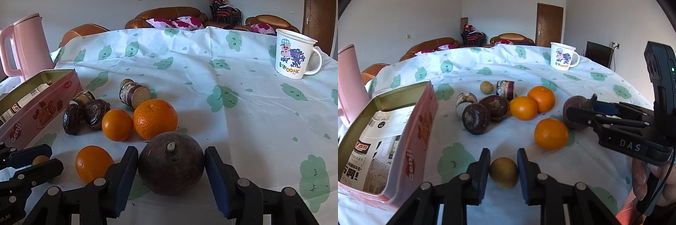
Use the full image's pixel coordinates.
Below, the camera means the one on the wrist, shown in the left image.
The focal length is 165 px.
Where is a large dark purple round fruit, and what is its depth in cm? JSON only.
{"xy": [171, 167], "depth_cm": 9.9}
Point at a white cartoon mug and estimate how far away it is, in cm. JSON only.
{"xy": [295, 54], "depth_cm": 25.0}
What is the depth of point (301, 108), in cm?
19.6
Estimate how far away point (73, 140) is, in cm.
17.4
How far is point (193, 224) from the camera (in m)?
0.10
